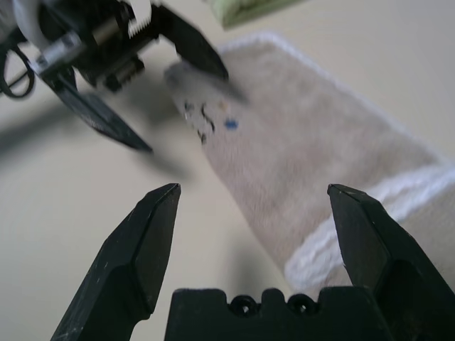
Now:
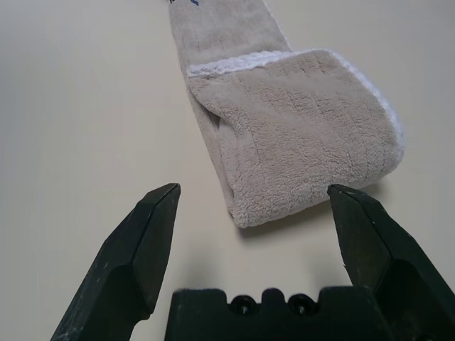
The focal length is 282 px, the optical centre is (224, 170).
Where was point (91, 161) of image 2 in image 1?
out of view
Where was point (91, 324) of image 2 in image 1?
on the gripper
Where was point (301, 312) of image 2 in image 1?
on the gripper
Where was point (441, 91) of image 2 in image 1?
out of view
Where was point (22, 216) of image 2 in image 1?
out of view
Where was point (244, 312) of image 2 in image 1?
on the gripper
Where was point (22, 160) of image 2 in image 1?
out of view
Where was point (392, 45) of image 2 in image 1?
out of view
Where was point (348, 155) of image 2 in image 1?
out of view
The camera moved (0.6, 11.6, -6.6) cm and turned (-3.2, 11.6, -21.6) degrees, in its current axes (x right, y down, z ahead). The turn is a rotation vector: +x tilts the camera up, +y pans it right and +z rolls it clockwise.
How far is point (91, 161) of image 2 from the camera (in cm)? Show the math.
Match in image 1: out of view, so can't triangulate
Estimated depth ~ 17.9 cm
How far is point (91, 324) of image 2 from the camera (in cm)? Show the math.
Match in image 1: it moves with the camera, so can't triangulate
Estimated depth ~ 6.1 cm
